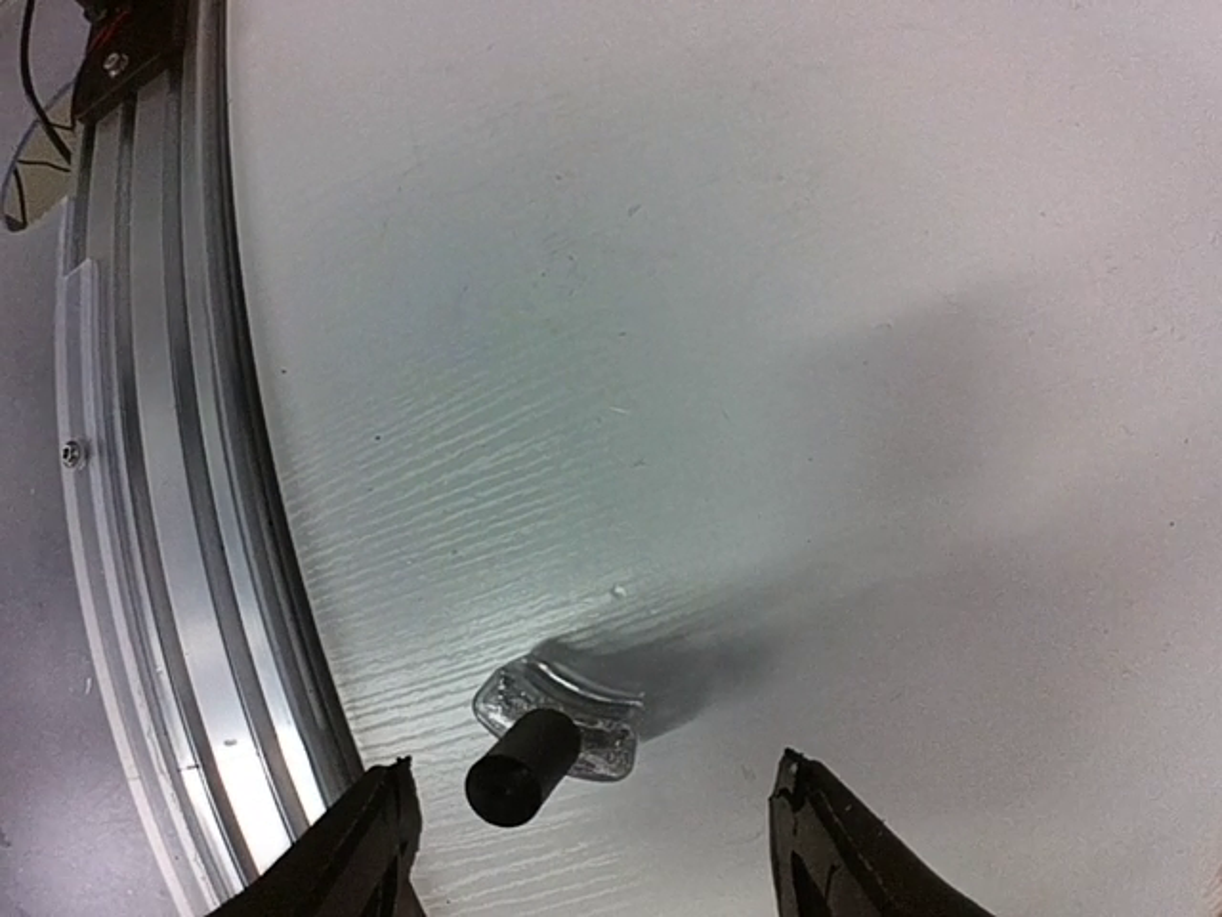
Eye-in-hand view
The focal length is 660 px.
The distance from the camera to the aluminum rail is 172 mm.
